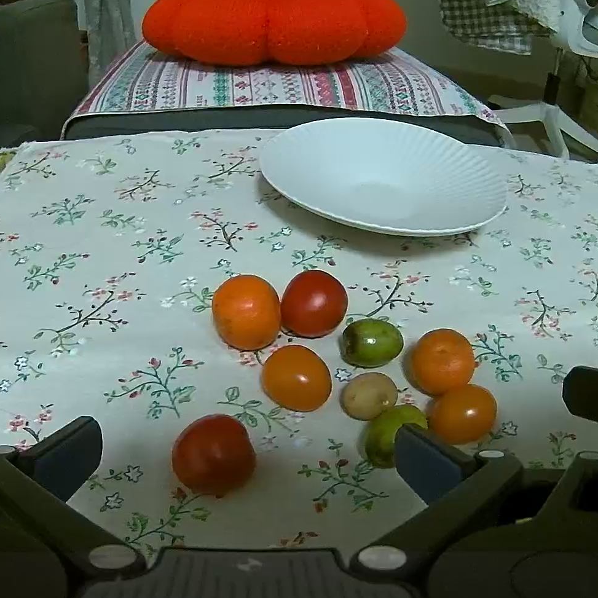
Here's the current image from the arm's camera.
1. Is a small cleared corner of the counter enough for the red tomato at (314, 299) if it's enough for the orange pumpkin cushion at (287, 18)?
yes
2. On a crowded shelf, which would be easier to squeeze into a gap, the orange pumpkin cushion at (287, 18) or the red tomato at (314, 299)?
the red tomato
